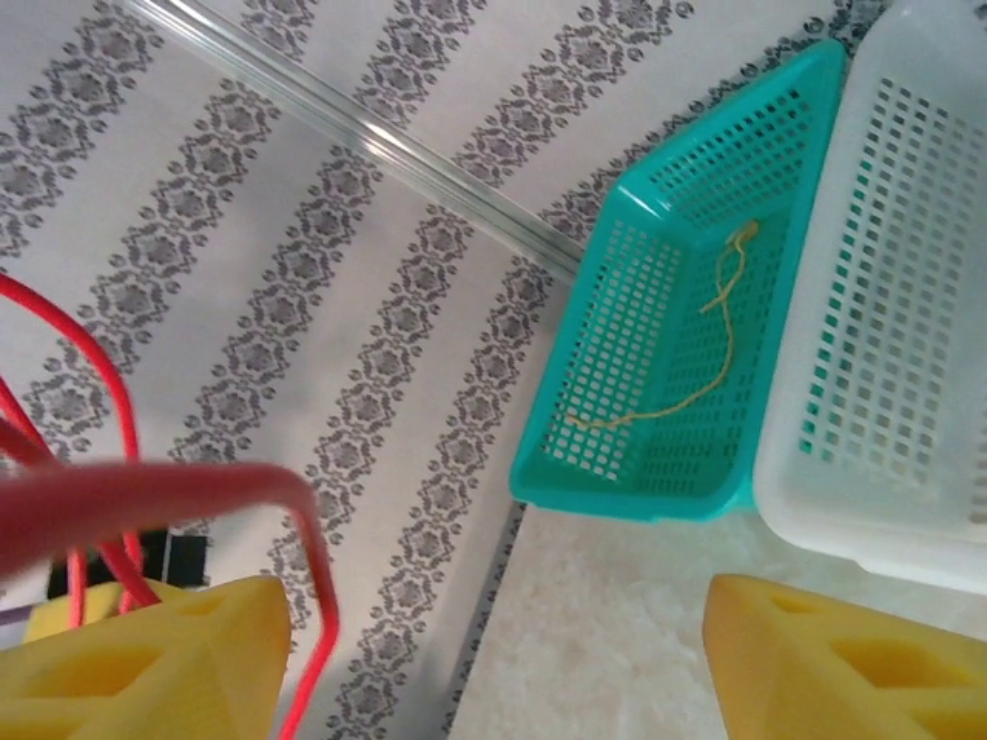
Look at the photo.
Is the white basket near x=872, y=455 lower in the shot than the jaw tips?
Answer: no
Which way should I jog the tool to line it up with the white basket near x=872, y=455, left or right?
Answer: right
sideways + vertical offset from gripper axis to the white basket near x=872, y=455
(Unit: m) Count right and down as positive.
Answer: 0.200, 0.103
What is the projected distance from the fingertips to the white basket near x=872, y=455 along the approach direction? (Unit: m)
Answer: 0.198
